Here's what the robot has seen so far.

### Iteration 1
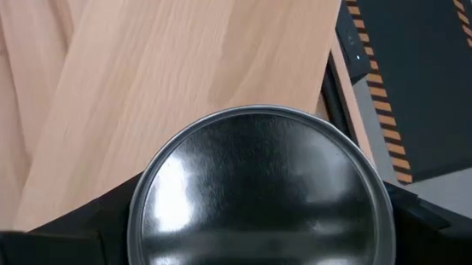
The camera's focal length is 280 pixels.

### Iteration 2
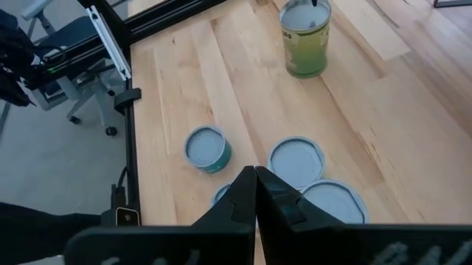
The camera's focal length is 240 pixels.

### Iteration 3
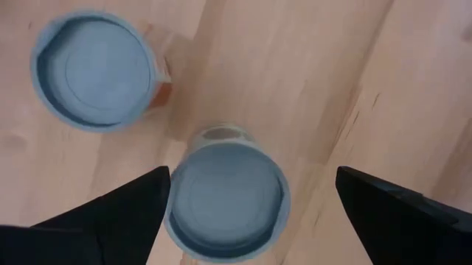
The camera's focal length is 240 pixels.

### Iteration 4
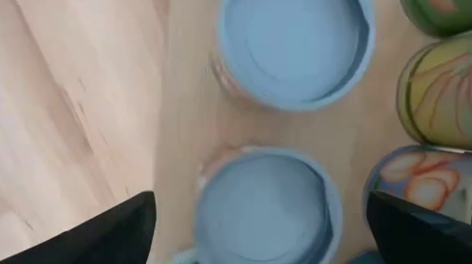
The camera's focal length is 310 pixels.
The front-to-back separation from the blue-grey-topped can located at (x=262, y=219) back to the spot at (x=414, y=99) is 0.049 m.
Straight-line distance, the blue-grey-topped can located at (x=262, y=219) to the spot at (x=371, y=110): 0.108 m.
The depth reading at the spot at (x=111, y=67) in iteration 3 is 0.132 m.
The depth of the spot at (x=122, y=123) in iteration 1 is 0.209 m.
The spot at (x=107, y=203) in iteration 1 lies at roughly 0.069 m from the camera.
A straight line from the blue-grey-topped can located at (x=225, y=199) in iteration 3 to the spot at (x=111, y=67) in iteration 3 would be 0.095 m long.
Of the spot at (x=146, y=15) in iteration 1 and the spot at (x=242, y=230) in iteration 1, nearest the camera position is the spot at (x=242, y=230) in iteration 1.
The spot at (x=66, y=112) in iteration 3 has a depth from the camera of 0.130 m.
